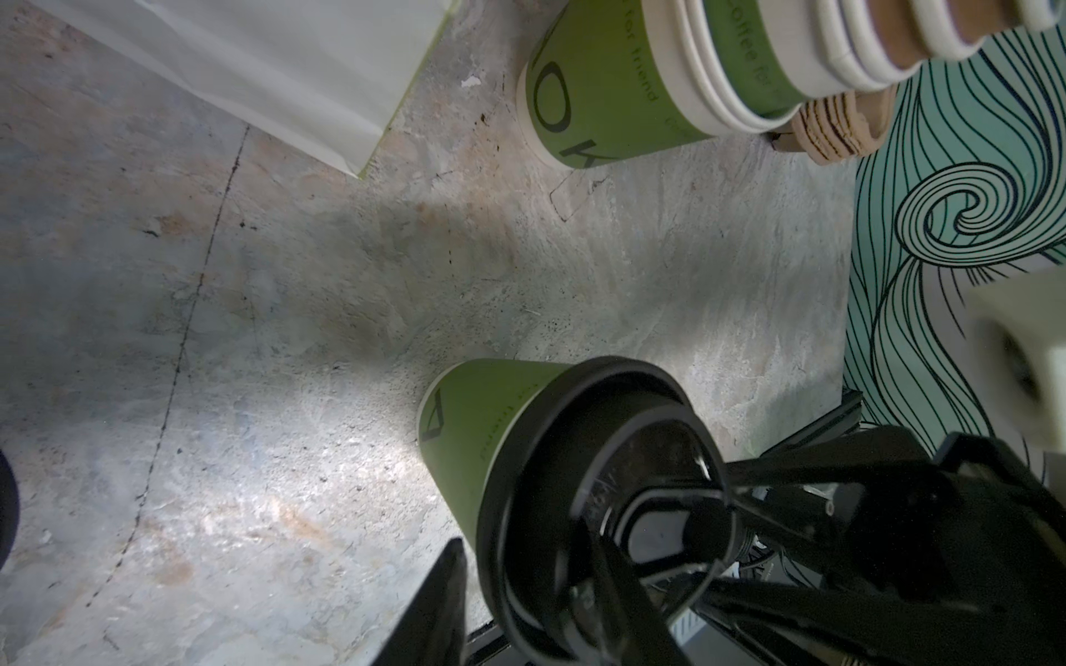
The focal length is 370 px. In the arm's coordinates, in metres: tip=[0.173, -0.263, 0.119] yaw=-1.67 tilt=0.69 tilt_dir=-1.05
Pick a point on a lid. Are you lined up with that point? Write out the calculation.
Lid: pixel (576, 461)
Where the gripper would land if it went straight down: (526, 551)
Error right in the picture ≈ 0.012 m
Error up in the picture ≈ 0.021 m
Picture right, in the arm's axes = (cos(yaw), sin(yaw)) = (cos(-1.67), sin(-1.67)) = (-0.099, -0.995)
Picture up, in the arm's axes = (-sin(yaw), cos(yaw)) = (0.995, -0.099)
Move = error right × picture right + error up × picture up = 0.012 × (-0.099, -0.995) + 0.021 × (0.995, -0.099) = (0.020, -0.014) m
New position = tip + move = (0.173, -0.263) + (0.020, -0.014) = (0.193, -0.277) m
Distance to move = √(0.020² + (-0.014)²) = 0.024 m
Lined up (within 0.02 m)? 0.024 ≥ 0.02, so no
